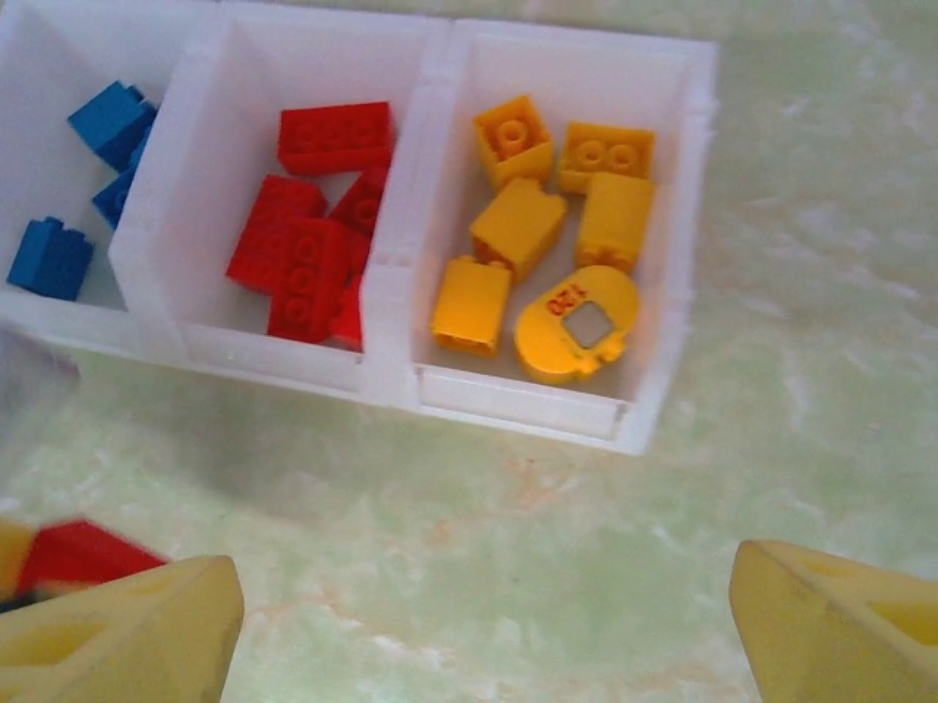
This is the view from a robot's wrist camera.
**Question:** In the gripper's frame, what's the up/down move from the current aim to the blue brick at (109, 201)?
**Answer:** Shift 14 millimeters up to line up.

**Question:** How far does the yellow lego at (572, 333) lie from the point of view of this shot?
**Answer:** I'd estimate 270 millimeters.

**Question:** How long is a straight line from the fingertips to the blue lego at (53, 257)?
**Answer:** Something like 342 millimeters.

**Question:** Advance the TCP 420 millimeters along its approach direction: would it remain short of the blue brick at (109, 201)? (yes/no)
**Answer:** no

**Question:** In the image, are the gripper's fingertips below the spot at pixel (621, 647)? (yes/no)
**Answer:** No.

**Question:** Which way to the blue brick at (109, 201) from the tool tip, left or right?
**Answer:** Left!

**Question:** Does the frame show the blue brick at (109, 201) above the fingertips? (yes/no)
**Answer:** Yes.

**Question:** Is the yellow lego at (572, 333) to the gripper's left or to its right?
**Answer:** The answer is right.

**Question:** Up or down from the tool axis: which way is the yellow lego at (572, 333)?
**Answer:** You'd move down.

